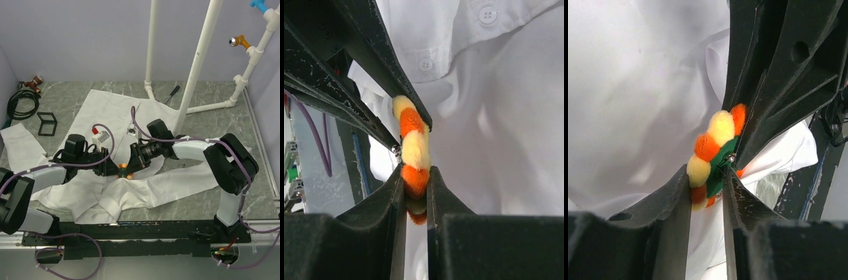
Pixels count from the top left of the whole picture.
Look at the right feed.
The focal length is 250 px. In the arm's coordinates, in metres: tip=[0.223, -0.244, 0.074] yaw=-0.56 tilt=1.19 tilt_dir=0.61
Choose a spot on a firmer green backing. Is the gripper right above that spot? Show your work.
Firmer green backing: at (722, 166)
Going straight down, the gripper lands at: (654, 171)
Error right in the picture ≈ -0.002 m
Error up in the picture ≈ 0.002 m
Picture right, in the arm's axes = (cos(yaw), sin(yaw)) = (cos(-0.56), sin(-0.56)) = (0.847, -0.531)
Picture up, in the arm's axes = (-sin(yaw), cos(yaw)) = (0.531, 0.847)
Move = error right · picture right + error up · picture up = -0.002 · (0.847, -0.531) + 0.002 · (0.531, 0.847) = (-0.001, 0.003) m
New position = tip + move = (0.223, -0.244) + (-0.001, 0.003) = (0.222, -0.241) m
Length of the move = √((-0.001)² + 0.003²) = 0.003 m
Lined up (within 0.02 m)? 0.003 < 0.02, so yes
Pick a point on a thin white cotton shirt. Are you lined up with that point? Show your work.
Thin white cotton shirt: at (589, 87)
Going straight down, the gripper lands at: (654, 171)
Error right in the picture ≈ -0.052 m
Error up in the picture ≈ 0.053 m
Picture right, in the arm's axes = (cos(yaw), sin(yaw)) = (cos(-0.56), sin(-0.56)) = (0.847, -0.531)
Picture up, in the arm's axes = (-sin(yaw), cos(yaw)) = (0.531, 0.847)
Move = error right · picture right + error up · picture up = -0.052 · (0.847, -0.531) + 0.053 · (0.531, 0.847) = (-0.016, 0.073) m
New position = tip + move = (0.223, -0.244) + (-0.016, 0.073) = (0.207, -0.171) m
Length of the move = √((-0.016)² + 0.073²) = 0.075 m
Lined up (within 0.02 m)? 0.075 ≥ 0.02, so no
